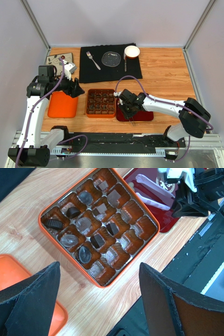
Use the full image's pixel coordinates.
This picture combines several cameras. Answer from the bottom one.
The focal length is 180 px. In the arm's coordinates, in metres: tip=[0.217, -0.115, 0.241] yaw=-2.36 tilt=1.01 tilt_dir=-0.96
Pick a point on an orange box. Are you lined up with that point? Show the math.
Orange box: at (45, 233)
Going straight down, the gripper lands at: (71, 265)
Error right in the picture ≈ -0.051 m
Error up in the picture ≈ 0.056 m
Picture right, in the arm's axes = (cos(yaw), sin(yaw)) = (cos(-2.36), sin(-2.36)) = (-0.710, -0.704)
Picture up, in the arm's axes = (-sin(yaw), cos(yaw)) = (0.704, -0.710)
Move = error right * picture right + error up * picture up = -0.051 * (-0.710, -0.704) + 0.056 * (0.704, -0.710) = (0.076, -0.004) m
New position = tip + move = (0.217, -0.115) + (0.076, -0.004) = (0.293, -0.119) m
Distance to move = sqrt(0.076^2 + (-0.004)^2) = 0.076 m
Lined up (within 0.02 m)? 0.076 >= 0.02, so no
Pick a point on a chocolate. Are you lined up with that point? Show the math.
Chocolate: at (98, 241)
Going straight down, the gripper lands at: (71, 265)
Error right in the picture ≈ 0.049 m
Error up in the picture ≈ 0.048 m
Picture right, in the arm's axes = (cos(yaw), sin(yaw)) = (cos(-2.36), sin(-2.36)) = (-0.710, -0.704)
Picture up, in the arm's axes = (-sin(yaw), cos(yaw)) = (0.704, -0.710)
Move = error right * picture right + error up * picture up = 0.049 * (-0.710, -0.704) + 0.048 * (0.704, -0.710) = (-0.001, -0.069) m
New position = tip + move = (0.217, -0.115) + (-0.001, -0.069) = (0.216, -0.184) m
Distance to move = sqrt((-0.001)^2 + (-0.069)^2) = 0.069 m
Lined up (within 0.02 m)? 0.069 >= 0.02, so no
